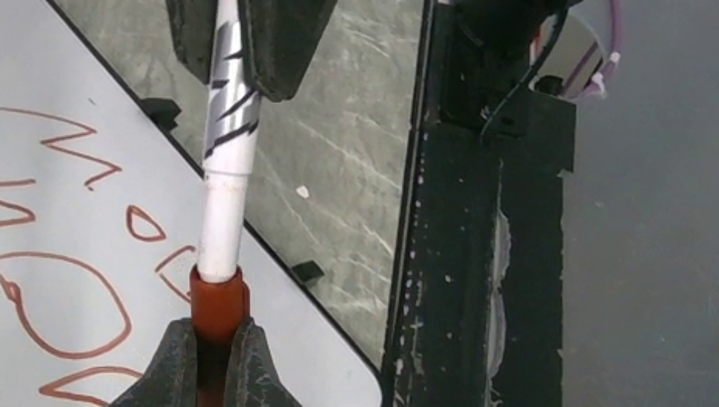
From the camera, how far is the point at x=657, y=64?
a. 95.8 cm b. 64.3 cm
b
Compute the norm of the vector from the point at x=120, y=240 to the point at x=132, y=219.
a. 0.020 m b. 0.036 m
a
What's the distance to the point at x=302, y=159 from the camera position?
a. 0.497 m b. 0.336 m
a
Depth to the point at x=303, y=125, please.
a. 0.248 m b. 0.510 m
b
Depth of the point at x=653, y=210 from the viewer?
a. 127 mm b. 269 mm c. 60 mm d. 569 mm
d
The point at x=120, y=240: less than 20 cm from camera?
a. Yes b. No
b
